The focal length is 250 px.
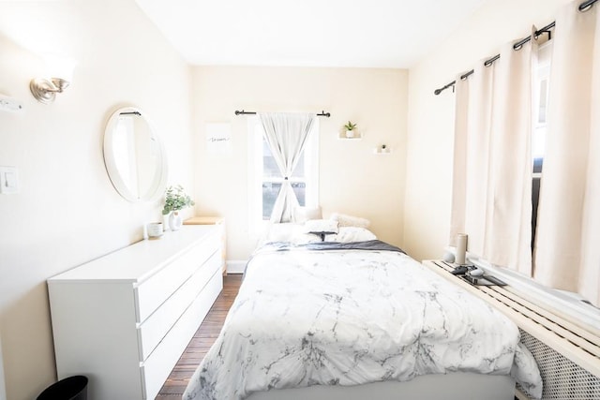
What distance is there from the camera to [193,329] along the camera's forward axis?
6.85ft

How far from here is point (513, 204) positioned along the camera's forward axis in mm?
1629

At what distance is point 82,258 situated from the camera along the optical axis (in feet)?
4.96

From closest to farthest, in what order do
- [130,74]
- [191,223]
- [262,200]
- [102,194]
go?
1. [102,194]
2. [130,74]
3. [191,223]
4. [262,200]

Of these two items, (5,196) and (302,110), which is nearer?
(5,196)

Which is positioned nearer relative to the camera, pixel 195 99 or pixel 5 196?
pixel 5 196

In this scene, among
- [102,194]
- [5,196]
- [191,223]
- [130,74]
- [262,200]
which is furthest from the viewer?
[262,200]

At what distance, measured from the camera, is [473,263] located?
81.6 inches

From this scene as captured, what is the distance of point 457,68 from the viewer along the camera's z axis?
2.40 m

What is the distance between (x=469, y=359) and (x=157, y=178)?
262 centimetres

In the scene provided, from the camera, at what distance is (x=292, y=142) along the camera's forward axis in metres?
3.25

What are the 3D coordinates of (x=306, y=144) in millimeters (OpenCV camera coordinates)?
(80, -730, 3312)

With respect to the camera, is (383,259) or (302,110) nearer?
(383,259)

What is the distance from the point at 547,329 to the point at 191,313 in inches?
89.3

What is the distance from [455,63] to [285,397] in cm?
303

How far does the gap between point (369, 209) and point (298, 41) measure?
2.19 m

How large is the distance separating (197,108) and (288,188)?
5.17 ft

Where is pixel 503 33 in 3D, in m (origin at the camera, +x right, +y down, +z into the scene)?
(1.51, -1.23, 1.85)

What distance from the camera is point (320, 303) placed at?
4.69 feet

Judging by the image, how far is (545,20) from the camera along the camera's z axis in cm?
154

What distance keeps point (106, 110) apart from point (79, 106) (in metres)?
0.23

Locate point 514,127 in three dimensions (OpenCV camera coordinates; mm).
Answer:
(1392, -469, 1632)

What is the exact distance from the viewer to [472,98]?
6.56 ft
